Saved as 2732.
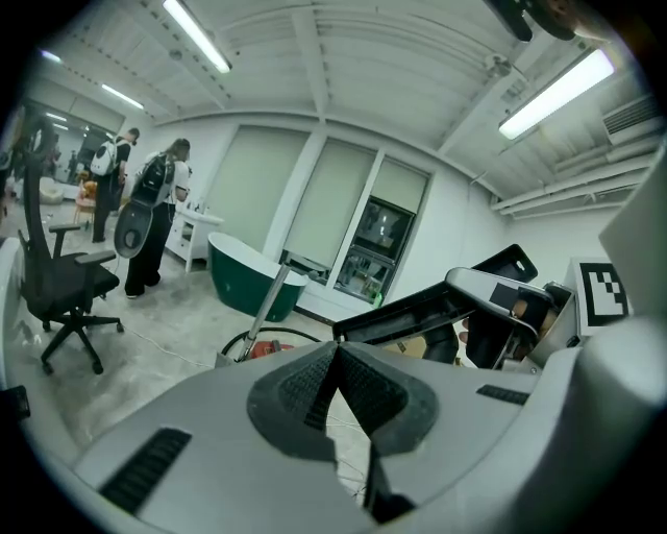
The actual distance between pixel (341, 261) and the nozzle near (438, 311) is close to 186 cm.
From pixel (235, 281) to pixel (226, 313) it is 35 cm.
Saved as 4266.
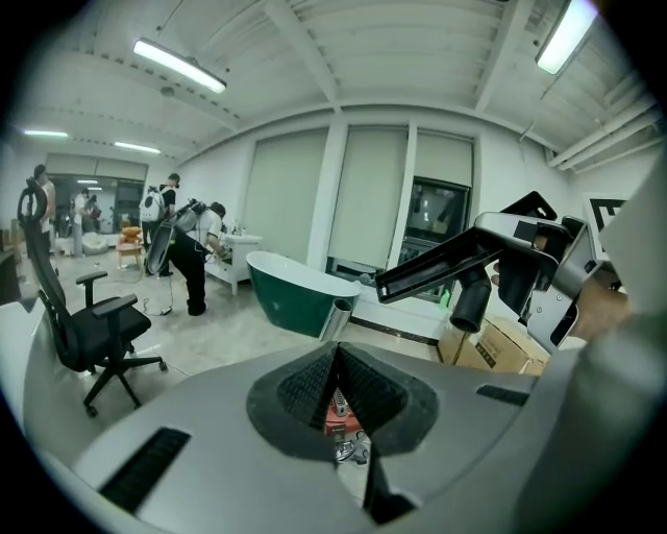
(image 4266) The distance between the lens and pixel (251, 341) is 121 cm.
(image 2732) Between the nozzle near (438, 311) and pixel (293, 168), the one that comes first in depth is the nozzle near (438, 311).
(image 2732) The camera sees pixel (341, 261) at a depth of 202 cm.
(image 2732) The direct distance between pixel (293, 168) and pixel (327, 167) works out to 51 cm.
